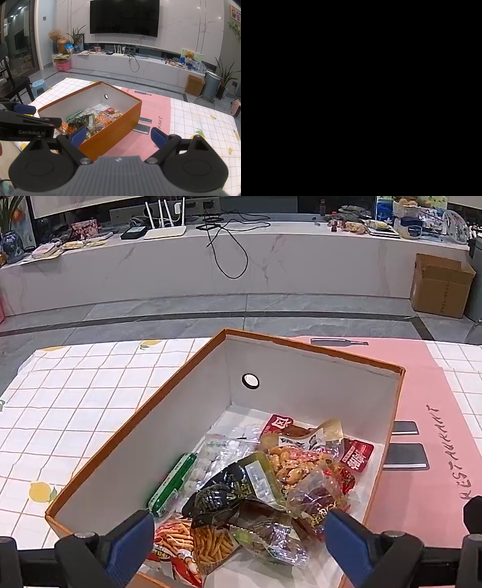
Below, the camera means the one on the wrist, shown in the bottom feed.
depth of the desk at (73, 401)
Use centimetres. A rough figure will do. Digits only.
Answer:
55
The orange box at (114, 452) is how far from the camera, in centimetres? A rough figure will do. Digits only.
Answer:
31
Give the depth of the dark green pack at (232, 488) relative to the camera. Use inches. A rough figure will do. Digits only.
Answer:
14
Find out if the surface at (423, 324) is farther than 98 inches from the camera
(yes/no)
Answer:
No.
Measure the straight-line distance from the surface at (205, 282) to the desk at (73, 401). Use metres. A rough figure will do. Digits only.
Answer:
1.34
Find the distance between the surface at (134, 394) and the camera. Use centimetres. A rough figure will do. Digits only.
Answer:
55
